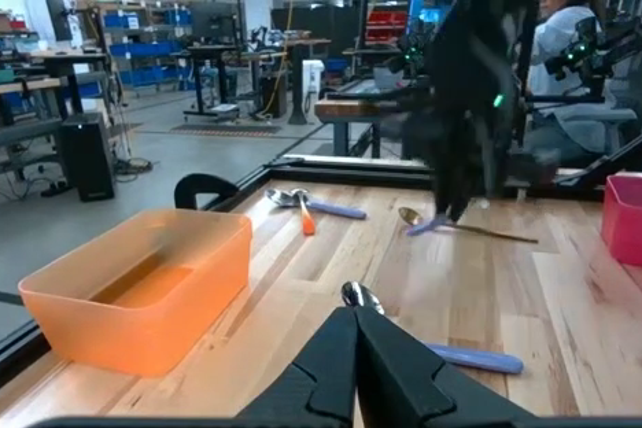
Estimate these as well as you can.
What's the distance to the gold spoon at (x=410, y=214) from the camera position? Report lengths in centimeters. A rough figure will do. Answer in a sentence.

The estimated depth of the gold spoon at (x=410, y=214) from the camera is 60 cm.

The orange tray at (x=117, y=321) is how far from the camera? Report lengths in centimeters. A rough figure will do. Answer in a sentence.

From the lens, the orange tray at (x=117, y=321) is about 31 cm away.

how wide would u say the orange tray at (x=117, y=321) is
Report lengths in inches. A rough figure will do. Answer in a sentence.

The true width of the orange tray at (x=117, y=321) is 8 in.

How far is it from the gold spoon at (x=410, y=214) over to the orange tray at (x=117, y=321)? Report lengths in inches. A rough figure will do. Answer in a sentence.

Between the gold spoon at (x=410, y=214) and the orange tray at (x=117, y=321), the distance is 16 in.

